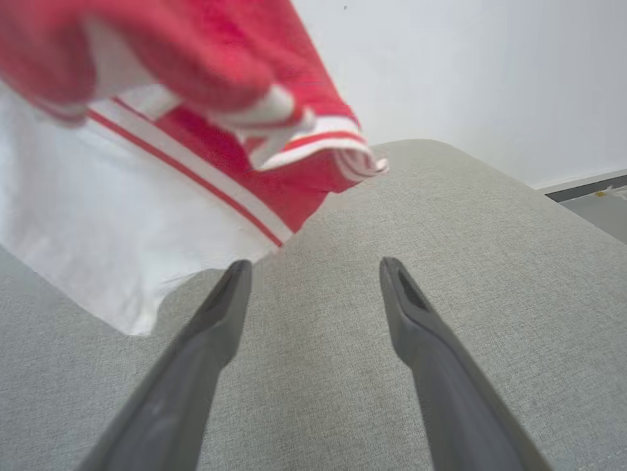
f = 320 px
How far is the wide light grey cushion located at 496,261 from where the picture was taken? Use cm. Maybe 26.2 cm.
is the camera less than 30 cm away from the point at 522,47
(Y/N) N
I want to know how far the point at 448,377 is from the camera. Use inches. About 2.5 in.
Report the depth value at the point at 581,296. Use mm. I'd say 225 mm.
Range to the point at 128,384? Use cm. Approximately 21.3 cm.
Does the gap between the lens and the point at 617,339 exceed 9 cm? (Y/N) Y
